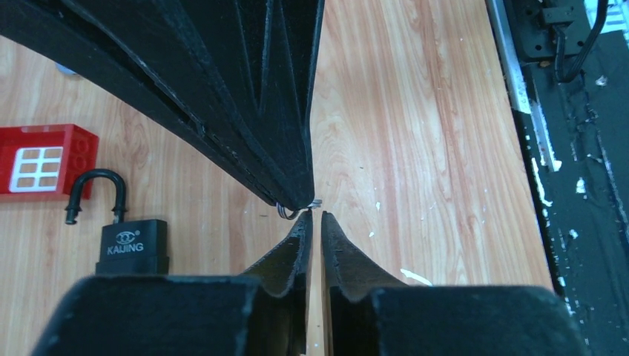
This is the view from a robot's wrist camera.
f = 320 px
In the approach direction, what's the distance between the fingertips and the black padlock at <134, 252>?
Roughly 3.8 centimeters ahead of the tips.
The gripper needs to line up with the black padlock at <134, 252>; what side-to-side move does that take?
Looks like 15.1 centimeters left.
